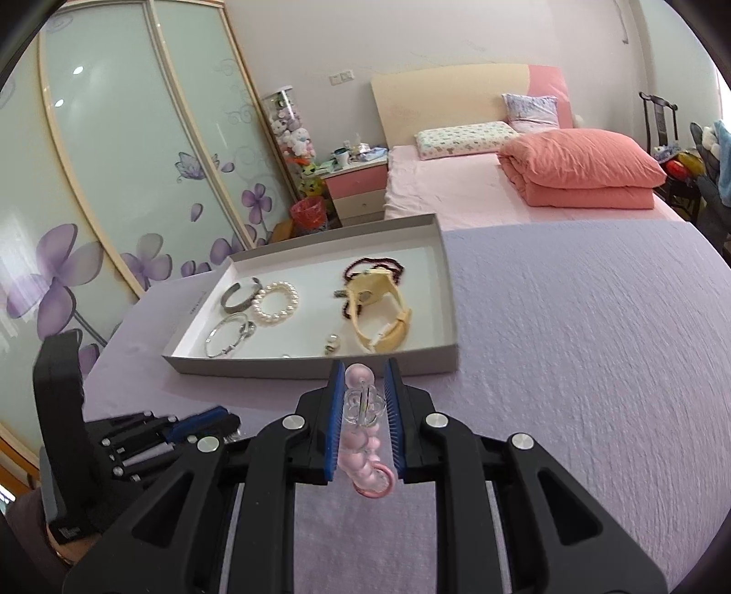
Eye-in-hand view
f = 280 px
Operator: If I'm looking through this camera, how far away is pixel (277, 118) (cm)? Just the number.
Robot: 168
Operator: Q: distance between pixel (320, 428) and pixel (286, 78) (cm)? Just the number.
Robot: 236
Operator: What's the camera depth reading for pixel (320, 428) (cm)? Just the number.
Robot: 7
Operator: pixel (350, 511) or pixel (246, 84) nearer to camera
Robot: pixel (350, 511)
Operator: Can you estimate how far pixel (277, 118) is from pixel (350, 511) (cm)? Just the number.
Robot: 219
